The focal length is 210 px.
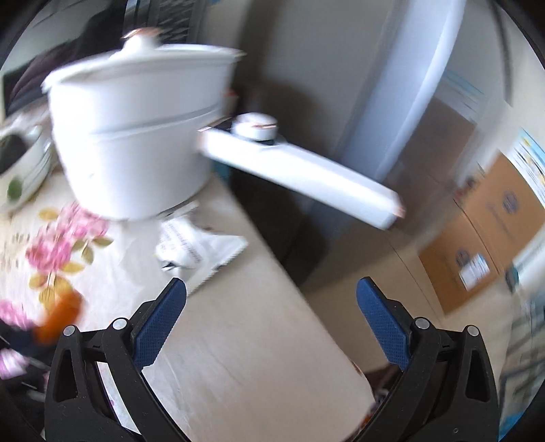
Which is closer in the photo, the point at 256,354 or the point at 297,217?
the point at 256,354

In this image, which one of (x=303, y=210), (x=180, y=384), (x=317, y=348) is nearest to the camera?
(x=180, y=384)

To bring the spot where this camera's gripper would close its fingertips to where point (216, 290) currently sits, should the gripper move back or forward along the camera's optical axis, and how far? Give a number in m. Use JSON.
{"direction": "forward", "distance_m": 0.059}

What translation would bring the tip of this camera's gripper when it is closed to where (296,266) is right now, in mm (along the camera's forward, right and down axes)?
(295, 48, 55)

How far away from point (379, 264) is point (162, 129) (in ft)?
2.47

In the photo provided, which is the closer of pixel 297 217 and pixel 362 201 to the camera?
pixel 362 201

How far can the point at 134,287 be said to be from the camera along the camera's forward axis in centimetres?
16.3

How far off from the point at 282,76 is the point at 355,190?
1.002 feet

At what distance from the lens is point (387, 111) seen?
0.19m

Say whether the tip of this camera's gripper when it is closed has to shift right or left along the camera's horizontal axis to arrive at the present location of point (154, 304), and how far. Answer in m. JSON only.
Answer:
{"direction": "left", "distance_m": 0.056}

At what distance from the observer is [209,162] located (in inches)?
9.61

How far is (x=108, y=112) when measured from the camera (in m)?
0.11

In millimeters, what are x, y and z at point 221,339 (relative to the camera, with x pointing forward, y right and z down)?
(158, -44, 102)

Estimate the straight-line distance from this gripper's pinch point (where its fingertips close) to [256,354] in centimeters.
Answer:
8.4

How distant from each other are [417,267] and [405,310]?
87.6 cm

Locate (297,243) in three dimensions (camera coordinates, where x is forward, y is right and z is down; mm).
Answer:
(405, 49, 43)

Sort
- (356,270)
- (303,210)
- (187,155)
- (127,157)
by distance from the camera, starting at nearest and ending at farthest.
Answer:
(127,157), (187,155), (303,210), (356,270)

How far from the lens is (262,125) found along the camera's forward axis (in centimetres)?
17.9

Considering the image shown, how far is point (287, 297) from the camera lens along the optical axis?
202mm

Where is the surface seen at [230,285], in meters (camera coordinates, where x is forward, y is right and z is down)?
(0.196, -0.041, 0.062)

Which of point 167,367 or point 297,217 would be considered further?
point 297,217

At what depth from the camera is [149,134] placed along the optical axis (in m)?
0.14

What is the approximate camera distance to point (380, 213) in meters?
0.19

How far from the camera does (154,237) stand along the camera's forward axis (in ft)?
0.68

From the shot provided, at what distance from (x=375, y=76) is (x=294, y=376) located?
0.33 m

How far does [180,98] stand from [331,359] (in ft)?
0.89

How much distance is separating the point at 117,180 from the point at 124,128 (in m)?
0.06
